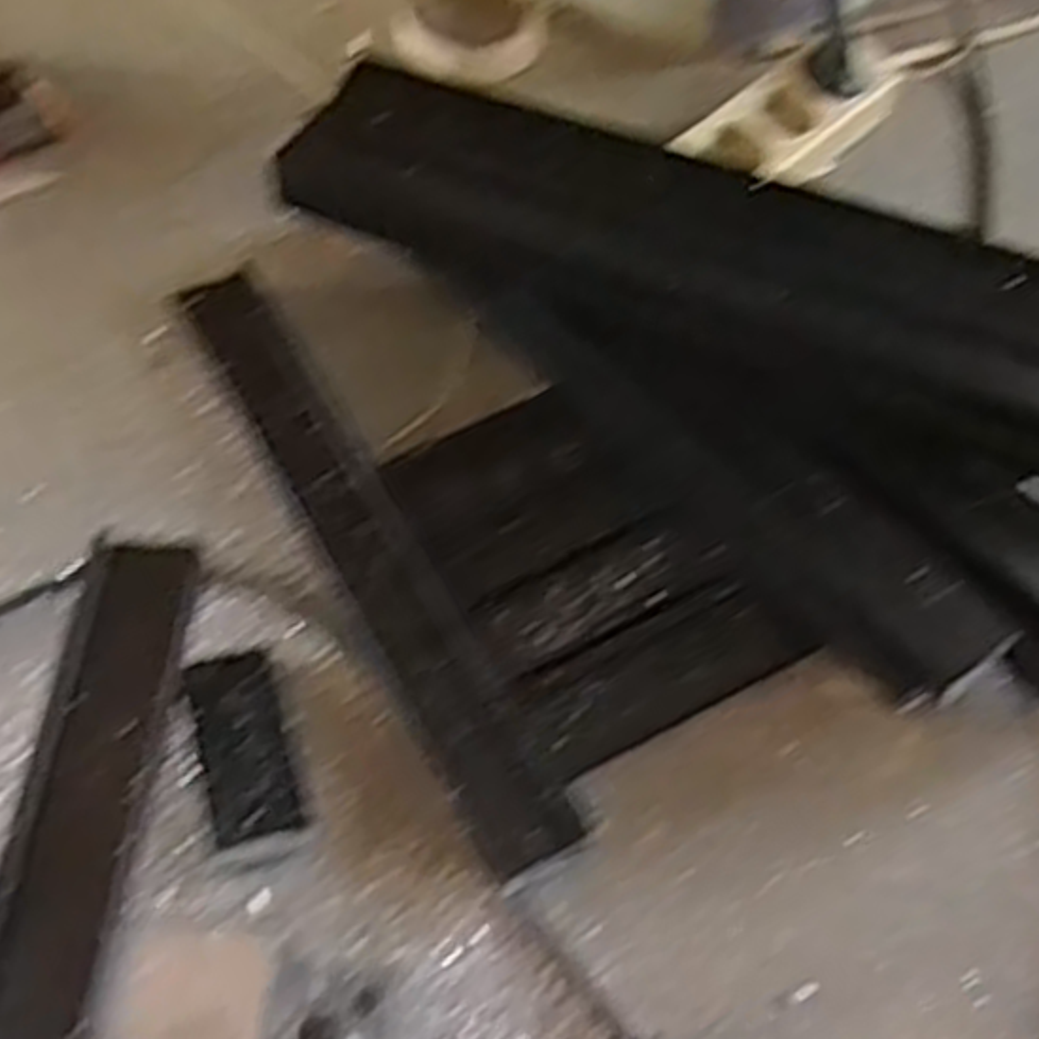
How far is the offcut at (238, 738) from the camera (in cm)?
62.0
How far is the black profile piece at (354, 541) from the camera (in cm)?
68.3
